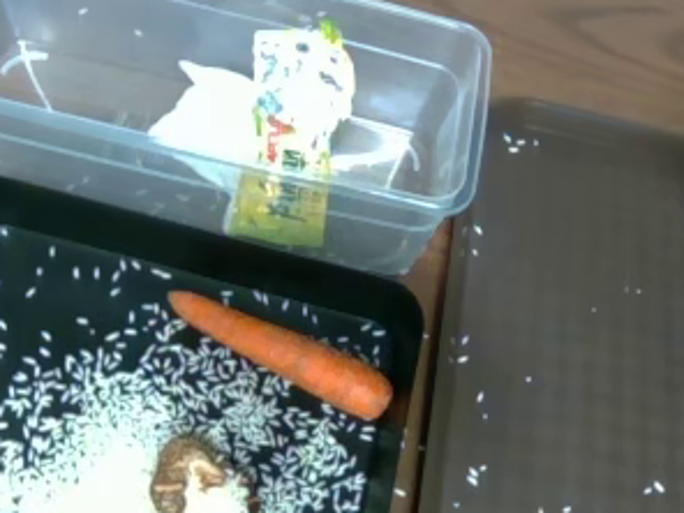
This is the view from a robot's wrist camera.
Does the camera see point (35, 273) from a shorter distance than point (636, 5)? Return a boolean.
True

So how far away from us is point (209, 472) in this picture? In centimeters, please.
37.0

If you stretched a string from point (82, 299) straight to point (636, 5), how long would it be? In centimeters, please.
48.8

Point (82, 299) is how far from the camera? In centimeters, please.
42.7

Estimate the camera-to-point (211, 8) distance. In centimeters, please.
45.9

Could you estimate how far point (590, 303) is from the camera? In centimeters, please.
47.1

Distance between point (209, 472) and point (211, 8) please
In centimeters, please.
27.1

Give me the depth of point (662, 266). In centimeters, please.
49.1

